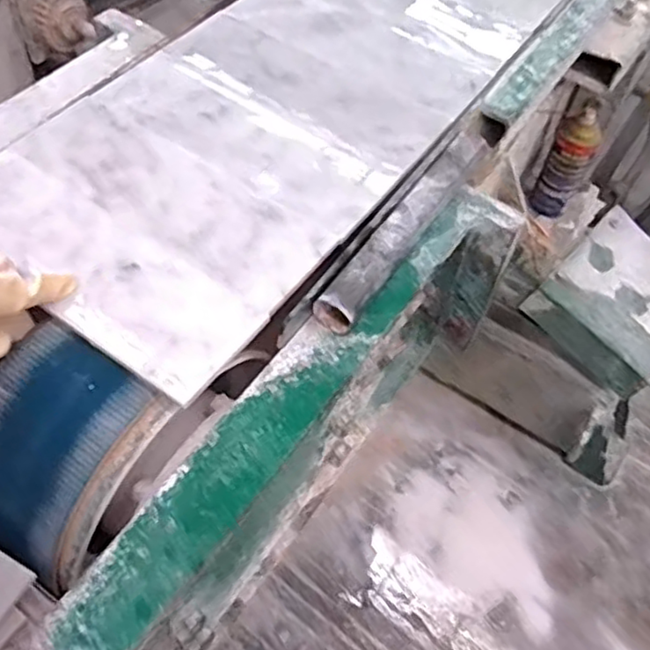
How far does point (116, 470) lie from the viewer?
0.49 metres

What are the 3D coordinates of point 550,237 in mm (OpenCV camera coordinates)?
(368, -144, 1086)

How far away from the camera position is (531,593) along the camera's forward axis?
1.16m

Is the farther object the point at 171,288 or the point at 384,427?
the point at 384,427

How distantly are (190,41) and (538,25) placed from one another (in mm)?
415

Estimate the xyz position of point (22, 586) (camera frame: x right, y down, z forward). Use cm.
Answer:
(-22.4, 19.3, 49.5)

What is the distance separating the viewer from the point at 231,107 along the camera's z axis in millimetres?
668

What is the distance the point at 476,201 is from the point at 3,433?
1.549 ft

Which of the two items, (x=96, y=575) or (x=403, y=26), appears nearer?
(x=96, y=575)

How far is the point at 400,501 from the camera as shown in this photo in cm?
125.4

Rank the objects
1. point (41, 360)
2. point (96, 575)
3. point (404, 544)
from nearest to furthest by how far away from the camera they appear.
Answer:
point (96, 575), point (41, 360), point (404, 544)

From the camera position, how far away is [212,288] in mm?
552

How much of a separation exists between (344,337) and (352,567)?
0.74 meters

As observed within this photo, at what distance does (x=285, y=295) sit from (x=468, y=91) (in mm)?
335

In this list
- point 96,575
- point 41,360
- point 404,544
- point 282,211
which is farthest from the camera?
point 404,544

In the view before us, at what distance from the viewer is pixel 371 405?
0.78 meters

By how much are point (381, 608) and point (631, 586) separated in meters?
0.45

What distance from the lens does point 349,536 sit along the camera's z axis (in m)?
1.21

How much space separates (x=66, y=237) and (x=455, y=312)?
1.400 ft

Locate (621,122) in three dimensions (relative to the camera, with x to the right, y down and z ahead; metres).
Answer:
(0.614, -0.419, 1.373)

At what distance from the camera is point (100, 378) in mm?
509

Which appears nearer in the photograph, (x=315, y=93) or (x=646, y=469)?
(x=315, y=93)

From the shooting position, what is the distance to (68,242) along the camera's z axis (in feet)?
1.83
